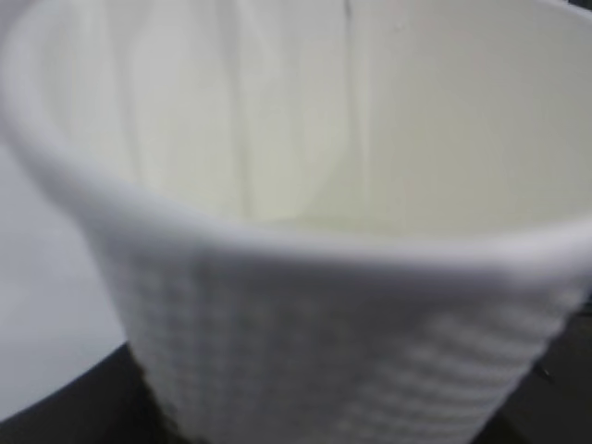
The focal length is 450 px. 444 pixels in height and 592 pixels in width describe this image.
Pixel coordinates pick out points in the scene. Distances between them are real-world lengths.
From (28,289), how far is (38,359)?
9.6 centimetres

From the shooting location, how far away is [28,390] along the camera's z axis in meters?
0.354

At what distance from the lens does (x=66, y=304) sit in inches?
16.95

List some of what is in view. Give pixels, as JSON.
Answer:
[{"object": "cup", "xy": [305, 306]}]

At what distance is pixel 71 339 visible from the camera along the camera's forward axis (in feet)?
1.300

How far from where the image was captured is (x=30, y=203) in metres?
0.569

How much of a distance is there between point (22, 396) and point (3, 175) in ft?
1.251

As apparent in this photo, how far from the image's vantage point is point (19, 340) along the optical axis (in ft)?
1.296

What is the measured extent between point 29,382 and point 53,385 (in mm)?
21

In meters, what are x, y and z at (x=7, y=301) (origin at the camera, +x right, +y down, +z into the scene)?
(-0.272, 0.089, 0.433)

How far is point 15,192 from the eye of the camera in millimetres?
590

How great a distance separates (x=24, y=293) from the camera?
44.3 cm

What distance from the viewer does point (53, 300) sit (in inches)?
17.12

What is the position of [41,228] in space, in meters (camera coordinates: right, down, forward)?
(-0.294, 0.025, 0.529)
